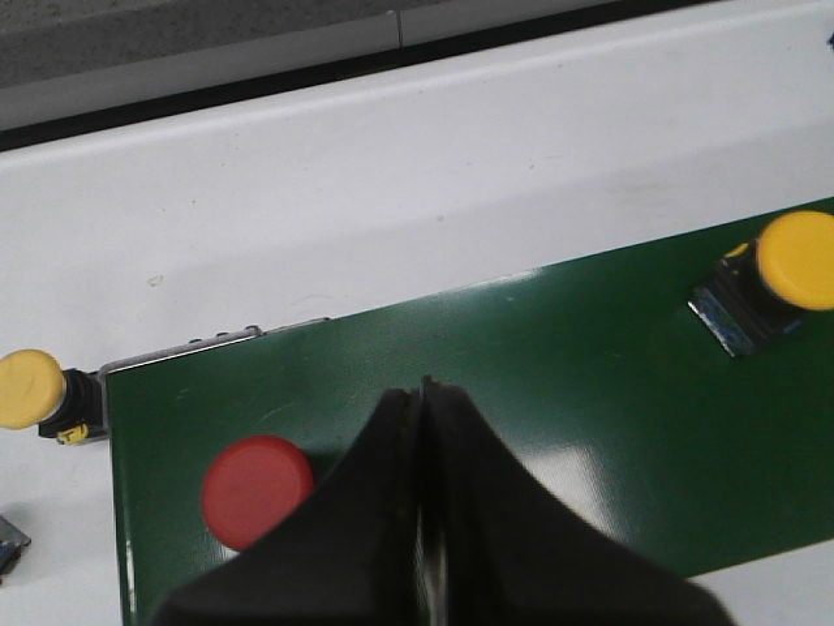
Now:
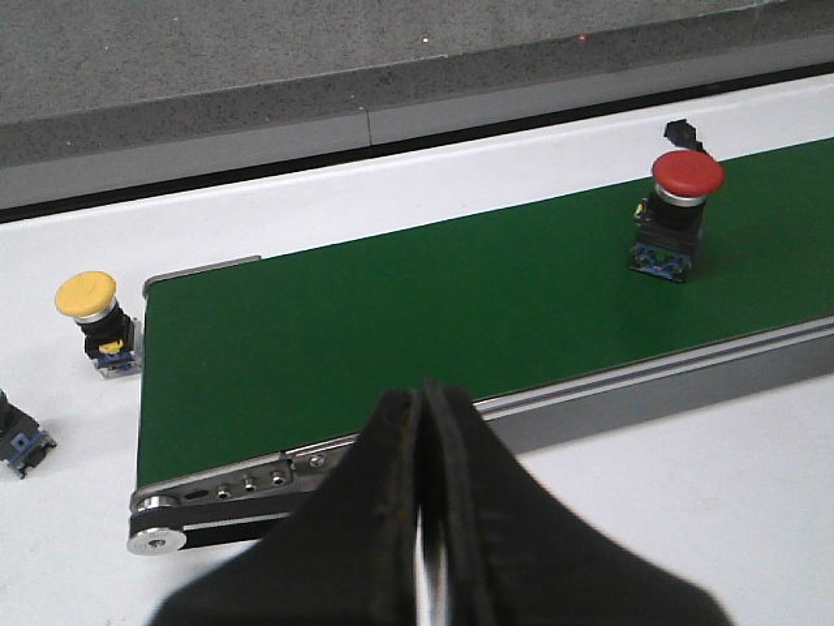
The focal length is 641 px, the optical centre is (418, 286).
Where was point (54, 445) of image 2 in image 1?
[27, 543]
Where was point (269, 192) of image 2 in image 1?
[259, 130]
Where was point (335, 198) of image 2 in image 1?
[353, 146]
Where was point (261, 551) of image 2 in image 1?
on the gripper
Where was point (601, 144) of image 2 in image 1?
[735, 52]
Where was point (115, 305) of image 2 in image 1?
[68, 388]
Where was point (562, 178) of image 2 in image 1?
[675, 116]
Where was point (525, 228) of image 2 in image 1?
[640, 290]
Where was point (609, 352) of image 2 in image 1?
[755, 535]
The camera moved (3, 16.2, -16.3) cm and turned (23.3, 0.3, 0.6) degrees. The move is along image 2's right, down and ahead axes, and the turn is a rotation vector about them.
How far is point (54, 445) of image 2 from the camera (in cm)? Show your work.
Match in image 1: (27, 543)
Lens distortion: small
Corrected for the turn = (27, 543) rotated by (-23.3, -0.3, -0.6) degrees = (-98, 939)
Parallax in y = 939 - 445 = 494 px
Pixels from centre = 939 - 286 = 653 px
Depth = (focal length * move down - pixels from centre * move ahead) / parallax = (641 * 16.2 - 653 * (-16.3)) / 494 = (10384.2 - (-10643.9)) / 494 = 21028.1 / 494 = 42.6 cm
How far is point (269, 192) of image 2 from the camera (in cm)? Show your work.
Match in image 1: (259, 130)
Lens distortion: small
Corrected for the turn = (259, 130) rotated by (-23.3, -0.3, -0.6) degrees = (257, 396)
Parallax in y = 396 - 192 = 204 px
Pixels from centre = 396 - 286 = 110 px
Depth = (focal length * move down - pixels from centre * move ahead) / parallax = (641 * 16.2 - 110 * (-16.3)) / 204 = (10384.2 - (-1793)) / 204 = 12177.2 / 204 = 59.7 cm
